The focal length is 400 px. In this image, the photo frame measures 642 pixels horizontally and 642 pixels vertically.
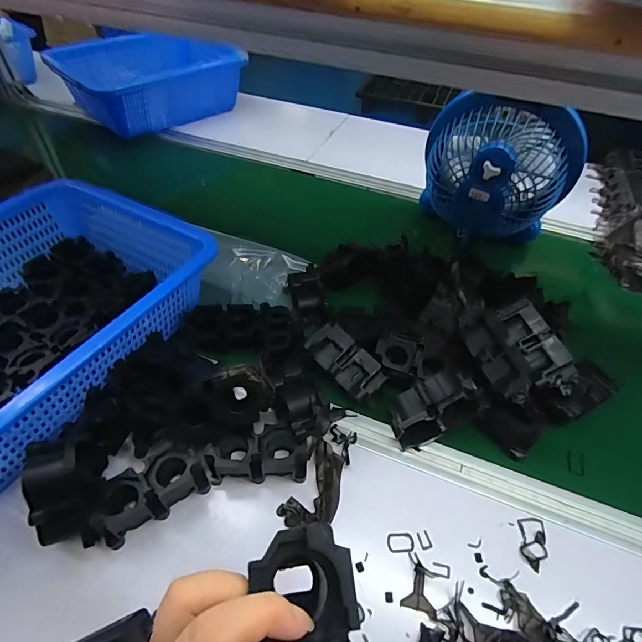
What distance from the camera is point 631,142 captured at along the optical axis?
34.05 inches

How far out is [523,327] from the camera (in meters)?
0.466

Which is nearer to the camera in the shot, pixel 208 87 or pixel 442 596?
pixel 442 596

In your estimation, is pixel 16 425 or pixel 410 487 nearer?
pixel 16 425

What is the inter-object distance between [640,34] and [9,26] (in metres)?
1.410

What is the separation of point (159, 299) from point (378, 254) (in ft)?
1.162

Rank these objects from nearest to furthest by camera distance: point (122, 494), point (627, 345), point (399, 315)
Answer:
point (122, 494) < point (399, 315) < point (627, 345)

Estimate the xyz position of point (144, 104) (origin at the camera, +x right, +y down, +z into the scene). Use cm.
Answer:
(-39.0, -47.7, 88.4)

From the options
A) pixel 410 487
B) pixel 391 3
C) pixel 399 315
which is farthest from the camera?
pixel 399 315

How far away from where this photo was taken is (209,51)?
107.8 cm

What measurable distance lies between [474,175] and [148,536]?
0.609 m

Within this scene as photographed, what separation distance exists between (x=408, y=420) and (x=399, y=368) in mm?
73

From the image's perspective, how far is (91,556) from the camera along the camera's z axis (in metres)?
0.378

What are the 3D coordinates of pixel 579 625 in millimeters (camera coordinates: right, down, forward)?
(222, 262, 344)

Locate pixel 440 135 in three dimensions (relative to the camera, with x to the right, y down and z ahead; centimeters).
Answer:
(19.0, -29.4, 63.7)

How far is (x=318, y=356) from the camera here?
1.597 ft

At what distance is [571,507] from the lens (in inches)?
16.04

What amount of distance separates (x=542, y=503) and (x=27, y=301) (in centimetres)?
64.9

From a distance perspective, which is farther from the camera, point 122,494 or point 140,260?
point 140,260

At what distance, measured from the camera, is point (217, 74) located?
38.14 inches

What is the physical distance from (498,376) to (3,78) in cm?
133.6

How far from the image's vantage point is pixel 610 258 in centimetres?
68.3

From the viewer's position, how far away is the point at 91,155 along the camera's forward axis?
1122mm
